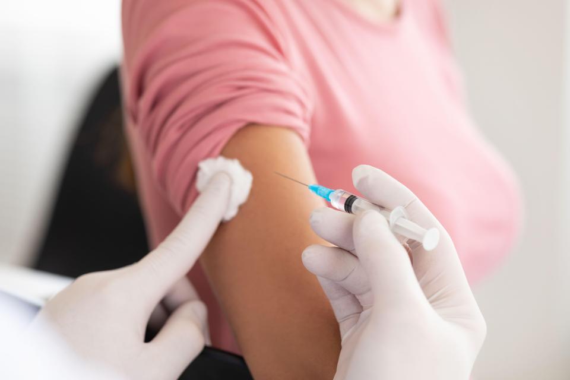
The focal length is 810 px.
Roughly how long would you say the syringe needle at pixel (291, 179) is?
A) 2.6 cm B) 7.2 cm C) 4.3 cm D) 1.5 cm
A)
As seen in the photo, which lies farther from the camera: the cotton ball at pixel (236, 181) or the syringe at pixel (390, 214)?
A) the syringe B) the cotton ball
B)
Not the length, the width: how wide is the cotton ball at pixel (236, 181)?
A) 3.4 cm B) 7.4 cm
A)
